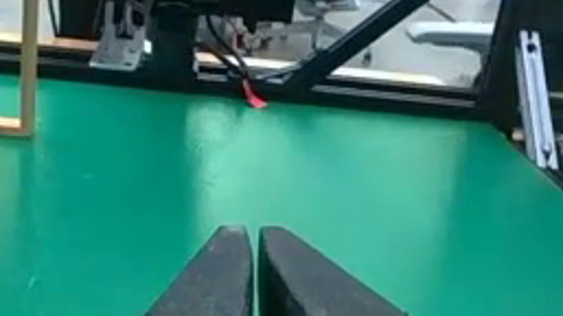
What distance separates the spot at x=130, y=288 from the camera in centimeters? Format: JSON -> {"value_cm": 43}
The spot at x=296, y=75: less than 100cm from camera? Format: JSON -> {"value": true}
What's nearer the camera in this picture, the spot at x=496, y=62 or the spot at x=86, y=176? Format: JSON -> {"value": "spot at x=86, y=176"}
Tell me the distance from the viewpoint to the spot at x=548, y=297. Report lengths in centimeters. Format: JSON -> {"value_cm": 51}
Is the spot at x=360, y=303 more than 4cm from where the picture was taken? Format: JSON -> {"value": true}
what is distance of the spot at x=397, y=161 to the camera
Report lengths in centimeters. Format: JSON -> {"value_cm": 69}
